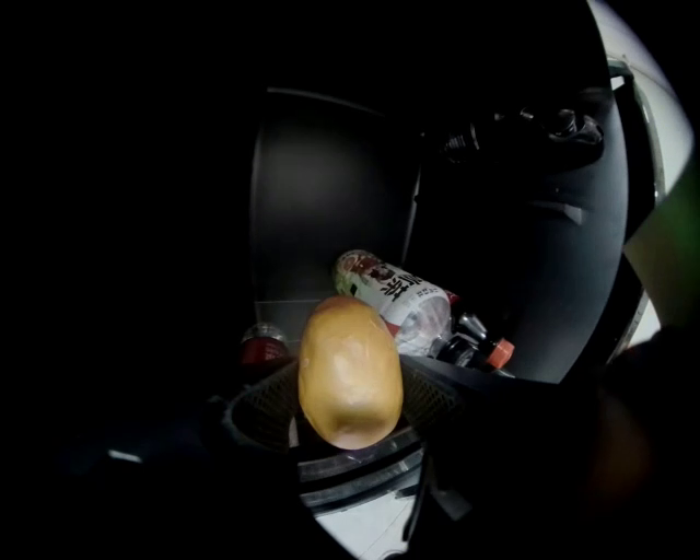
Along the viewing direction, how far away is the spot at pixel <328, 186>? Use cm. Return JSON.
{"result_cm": 25.1}
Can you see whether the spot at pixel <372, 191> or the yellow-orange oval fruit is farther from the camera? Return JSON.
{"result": "spot at pixel <372, 191>"}
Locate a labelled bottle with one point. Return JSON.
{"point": [393, 294]}
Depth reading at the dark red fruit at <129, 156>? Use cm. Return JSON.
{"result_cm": null}
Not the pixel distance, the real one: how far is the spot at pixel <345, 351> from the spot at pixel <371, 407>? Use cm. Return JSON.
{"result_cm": 3.2}
